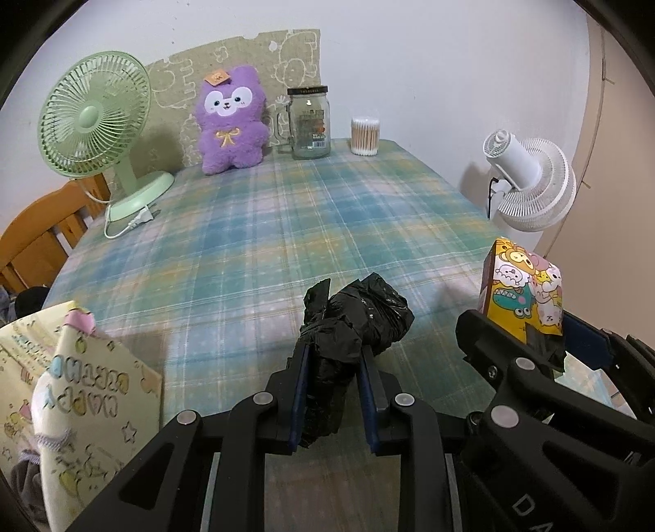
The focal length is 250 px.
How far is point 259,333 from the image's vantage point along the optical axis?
184mm

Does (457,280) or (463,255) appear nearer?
(457,280)

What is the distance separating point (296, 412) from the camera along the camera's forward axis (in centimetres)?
7.2

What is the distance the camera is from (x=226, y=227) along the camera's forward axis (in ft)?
0.921

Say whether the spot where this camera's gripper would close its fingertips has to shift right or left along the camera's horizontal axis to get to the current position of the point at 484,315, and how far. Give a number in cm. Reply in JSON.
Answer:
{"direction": "right", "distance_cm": 6.5}

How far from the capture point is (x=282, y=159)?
43.1cm

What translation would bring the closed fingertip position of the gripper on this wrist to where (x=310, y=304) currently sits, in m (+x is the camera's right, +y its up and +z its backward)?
(-0.011, 0.025, -0.009)

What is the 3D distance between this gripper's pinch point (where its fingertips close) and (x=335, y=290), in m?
0.085

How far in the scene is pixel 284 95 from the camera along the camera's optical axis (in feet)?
1.345

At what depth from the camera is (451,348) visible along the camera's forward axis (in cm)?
17.0

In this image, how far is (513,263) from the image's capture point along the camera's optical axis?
0.352ft

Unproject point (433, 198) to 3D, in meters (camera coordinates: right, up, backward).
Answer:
(0.146, 0.124, -0.319)

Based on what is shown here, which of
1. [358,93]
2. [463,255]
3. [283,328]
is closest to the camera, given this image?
[283,328]

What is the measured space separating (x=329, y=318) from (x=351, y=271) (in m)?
0.106

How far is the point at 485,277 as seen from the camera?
0.117 meters

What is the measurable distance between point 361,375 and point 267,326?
0.363ft

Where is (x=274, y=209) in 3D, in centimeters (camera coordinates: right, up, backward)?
(-7.0, 9.7, -30.2)

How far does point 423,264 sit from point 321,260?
0.323 feet

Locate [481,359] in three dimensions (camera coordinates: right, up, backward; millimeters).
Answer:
(58, -28, -82)

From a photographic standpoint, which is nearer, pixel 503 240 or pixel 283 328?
pixel 503 240

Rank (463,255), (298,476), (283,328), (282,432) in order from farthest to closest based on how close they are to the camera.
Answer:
(463,255) → (283,328) → (298,476) → (282,432)

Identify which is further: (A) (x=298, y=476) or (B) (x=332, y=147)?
(B) (x=332, y=147)

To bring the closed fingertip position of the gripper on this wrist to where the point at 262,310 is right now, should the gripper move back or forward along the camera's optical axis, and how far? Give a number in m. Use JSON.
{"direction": "forward", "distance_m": 0.068}

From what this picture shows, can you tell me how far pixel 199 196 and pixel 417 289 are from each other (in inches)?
13.83

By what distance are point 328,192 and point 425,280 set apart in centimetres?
19.0

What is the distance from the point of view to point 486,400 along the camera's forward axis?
14.0cm

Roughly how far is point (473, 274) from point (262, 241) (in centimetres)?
21.9
